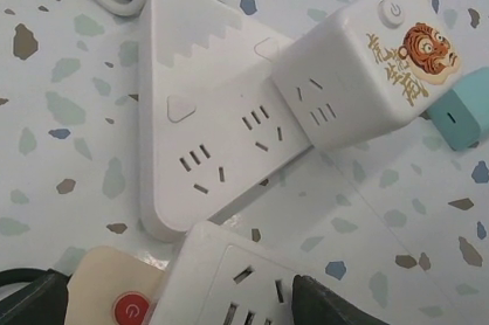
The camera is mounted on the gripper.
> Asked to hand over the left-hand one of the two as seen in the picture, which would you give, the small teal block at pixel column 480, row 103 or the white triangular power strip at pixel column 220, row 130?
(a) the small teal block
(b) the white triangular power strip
(b)
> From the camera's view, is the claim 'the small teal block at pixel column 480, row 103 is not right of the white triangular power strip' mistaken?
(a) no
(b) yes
(b)
